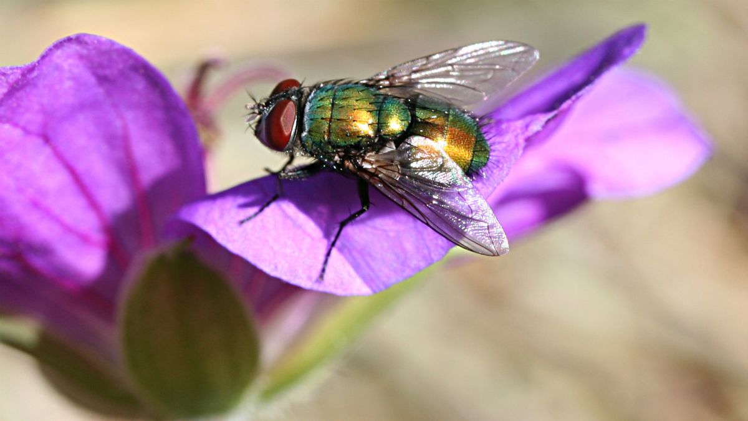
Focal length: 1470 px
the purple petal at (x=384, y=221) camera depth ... 5.5cm.
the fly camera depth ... 5.7cm.
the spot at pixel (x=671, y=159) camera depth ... 6.7cm.
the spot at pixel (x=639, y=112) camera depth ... 6.8cm.
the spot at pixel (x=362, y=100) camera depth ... 5.8cm.
